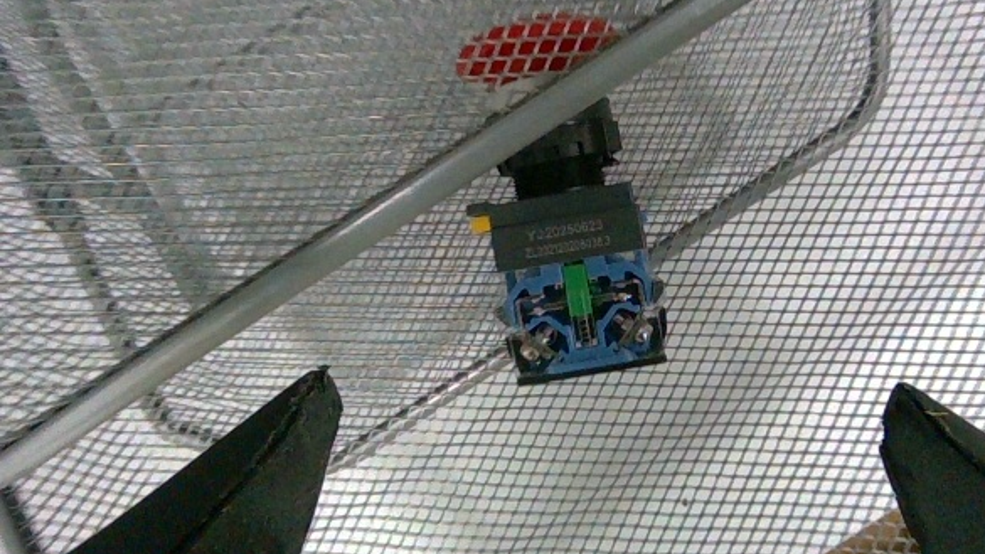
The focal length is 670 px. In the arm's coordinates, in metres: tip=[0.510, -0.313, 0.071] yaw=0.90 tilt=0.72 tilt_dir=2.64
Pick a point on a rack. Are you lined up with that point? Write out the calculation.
Rack: at (505, 147)
Spot straight below the gripper: (605, 372)
Offset right in the image ≈ -0.016 m
Offset up in the image ≈ 0.037 m
Image right, in the arm's axes = (cos(yaw), sin(yaw)) = (cos(0.90), sin(0.90)) = (0.622, 0.783)
Image up, in the arm's axes = (-sin(yaw), cos(yaw)) = (-0.783, 0.622)
Move = offset right × image right + offset up × image up = -0.016 × (0.622, 0.783) + 0.037 × (-0.783, 0.622) = (-0.039, 0.010) m
Target = tip + move = (0.510, -0.313) + (-0.039, 0.010) = (0.471, -0.303) m
Length of the move = √((-0.039)² + 0.010²) = 0.040 m
Lined up (within 0.02 m)? 0.040 ≥ 0.02, so no
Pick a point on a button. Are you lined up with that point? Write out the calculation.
Button: at (566, 243)
Spot straight below the gripper: (605, 372)
Offset right in the image ≈ -0.009 m
Offset up in the image ≈ 0.027 m
Image right, in the arm's axes = (cos(yaw), sin(yaw)) = (cos(0.90), sin(0.90)) = (0.622, 0.783)
Image up, in the arm's axes = (-sin(yaw), cos(yaw)) = (-0.783, 0.622)
Move = offset right × image right + offset up × image up = -0.009 × (0.622, 0.783) + 0.027 × (-0.783, 0.622) = (-0.027, 0.010) m
Target = tip + move = (0.510, -0.313) + (-0.027, 0.010) = (0.483, -0.303) m
Length of the move = √((-0.027)² + 0.010²) = 0.029 m
Lined up (within 0.02 m)? 0.029 ≥ 0.02, so no
